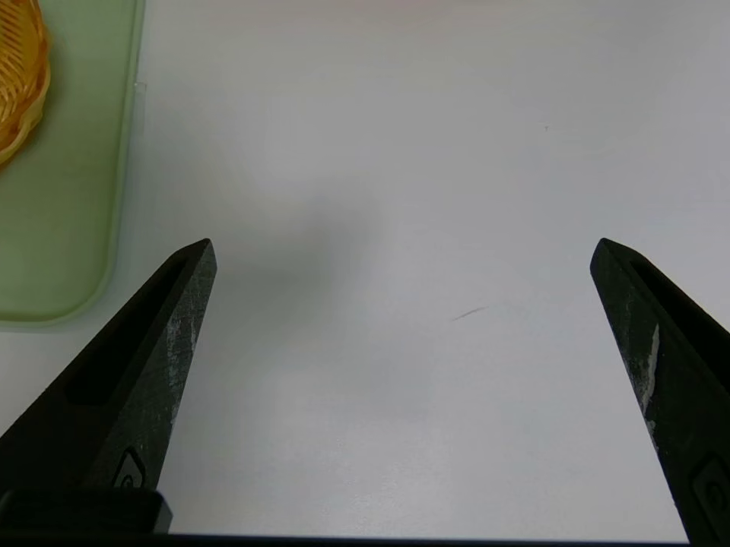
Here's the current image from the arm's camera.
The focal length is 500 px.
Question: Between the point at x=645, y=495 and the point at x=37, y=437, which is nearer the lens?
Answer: the point at x=37, y=437

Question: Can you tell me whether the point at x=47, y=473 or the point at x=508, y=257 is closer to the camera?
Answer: the point at x=47, y=473

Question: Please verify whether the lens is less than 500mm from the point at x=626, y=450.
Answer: yes

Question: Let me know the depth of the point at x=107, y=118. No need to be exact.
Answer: approximately 271mm

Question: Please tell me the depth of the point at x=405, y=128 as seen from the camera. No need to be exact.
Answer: approximately 304mm

